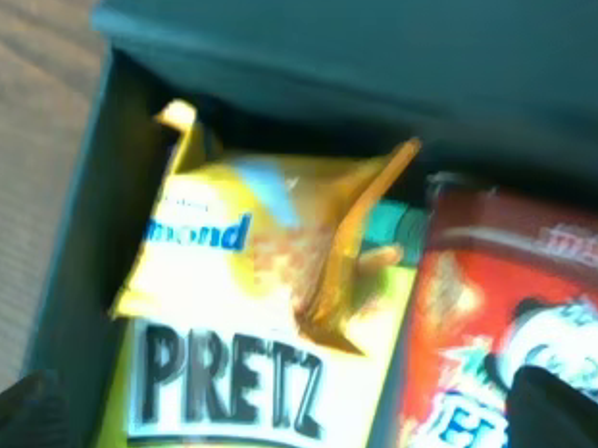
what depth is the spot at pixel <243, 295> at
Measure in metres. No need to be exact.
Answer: about 0.15 m
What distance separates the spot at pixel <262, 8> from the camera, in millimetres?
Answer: about 132 mm
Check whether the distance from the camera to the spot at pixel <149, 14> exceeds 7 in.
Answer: no
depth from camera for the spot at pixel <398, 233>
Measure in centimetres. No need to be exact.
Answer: about 17 cm
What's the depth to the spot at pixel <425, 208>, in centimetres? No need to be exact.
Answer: about 18 cm
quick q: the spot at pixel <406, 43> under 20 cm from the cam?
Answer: yes
